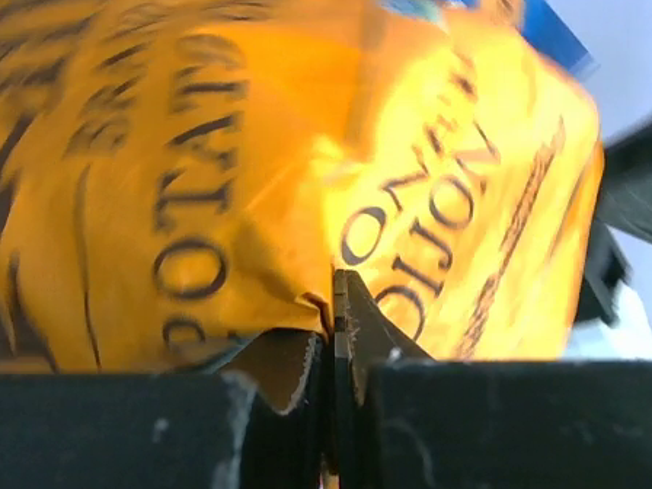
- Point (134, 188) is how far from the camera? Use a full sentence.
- Point (134, 188) is at a depth of 11.8 centimeters.
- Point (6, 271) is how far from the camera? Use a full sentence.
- Point (6, 271) is at a depth of 12.9 centimeters.
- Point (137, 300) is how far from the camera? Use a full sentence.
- Point (137, 300) is at a depth of 11.0 centimeters.
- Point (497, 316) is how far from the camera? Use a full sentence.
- Point (497, 316) is at a depth of 17.8 centimeters.
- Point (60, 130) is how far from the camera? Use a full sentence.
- Point (60, 130) is at a depth of 13.3 centimeters.
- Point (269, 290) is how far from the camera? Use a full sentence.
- Point (269, 290) is at a depth of 10.4 centimeters.
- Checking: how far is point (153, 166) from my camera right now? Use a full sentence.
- The distance from the camera to point (153, 166) is 11.8 centimeters.
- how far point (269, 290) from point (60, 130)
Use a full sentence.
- Point (269, 290) and point (60, 130) are 6.8 centimeters apart.
